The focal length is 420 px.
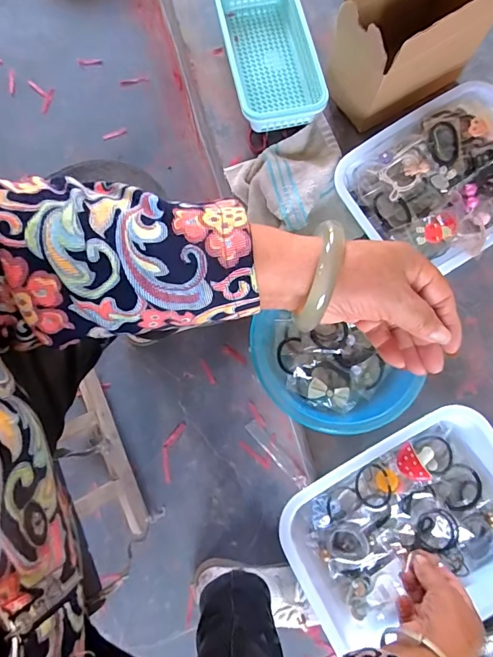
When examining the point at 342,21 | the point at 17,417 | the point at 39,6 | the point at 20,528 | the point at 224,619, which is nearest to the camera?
the point at 20,528

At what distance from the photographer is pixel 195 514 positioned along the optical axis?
757 millimetres

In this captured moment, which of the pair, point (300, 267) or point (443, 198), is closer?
point (300, 267)

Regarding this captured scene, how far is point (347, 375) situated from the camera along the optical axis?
561 millimetres

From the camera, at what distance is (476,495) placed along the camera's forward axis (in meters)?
0.537

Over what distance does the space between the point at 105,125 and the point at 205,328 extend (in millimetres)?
505

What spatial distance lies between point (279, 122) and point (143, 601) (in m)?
0.806

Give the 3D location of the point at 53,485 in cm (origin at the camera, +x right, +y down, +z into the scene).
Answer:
(-11.7, 9.4, 26.4)

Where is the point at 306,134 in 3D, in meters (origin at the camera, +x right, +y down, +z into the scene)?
(0.094, -0.304, 0.626)

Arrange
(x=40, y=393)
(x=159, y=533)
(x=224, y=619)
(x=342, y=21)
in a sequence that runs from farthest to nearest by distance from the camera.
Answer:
1. (x=159, y=533)
2. (x=224, y=619)
3. (x=342, y=21)
4. (x=40, y=393)

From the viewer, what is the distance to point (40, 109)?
863 mm

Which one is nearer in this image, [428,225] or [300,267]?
[300,267]

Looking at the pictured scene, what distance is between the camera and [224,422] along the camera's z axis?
0.773 meters

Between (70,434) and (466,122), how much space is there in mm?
766

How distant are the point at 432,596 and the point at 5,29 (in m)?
1.219

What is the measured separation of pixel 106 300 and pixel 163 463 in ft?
1.845

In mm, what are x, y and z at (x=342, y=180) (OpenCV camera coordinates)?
(137, -211, 573)

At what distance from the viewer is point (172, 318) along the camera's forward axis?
0.925 feet

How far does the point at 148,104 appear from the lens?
86.5 cm

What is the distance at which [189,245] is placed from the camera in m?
0.249

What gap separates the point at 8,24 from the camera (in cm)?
87.4

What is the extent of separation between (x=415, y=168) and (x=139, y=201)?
0.419 m

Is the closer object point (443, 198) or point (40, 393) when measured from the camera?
point (40, 393)
